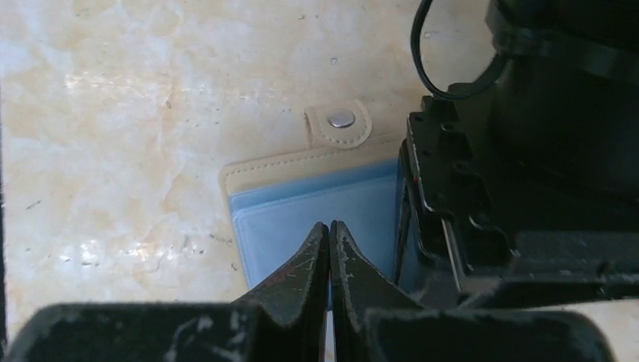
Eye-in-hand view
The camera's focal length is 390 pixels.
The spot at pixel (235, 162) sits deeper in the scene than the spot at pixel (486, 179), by 2.8 inches.
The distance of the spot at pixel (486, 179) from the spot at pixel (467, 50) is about 4.0 inches.
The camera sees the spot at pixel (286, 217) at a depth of 6.8 inches.
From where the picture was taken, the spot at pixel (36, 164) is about 6.5 inches away.
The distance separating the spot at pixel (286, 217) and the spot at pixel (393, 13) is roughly 4.0 inches.
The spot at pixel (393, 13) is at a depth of 6.8 inches.
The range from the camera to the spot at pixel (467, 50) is 7.1 inches.
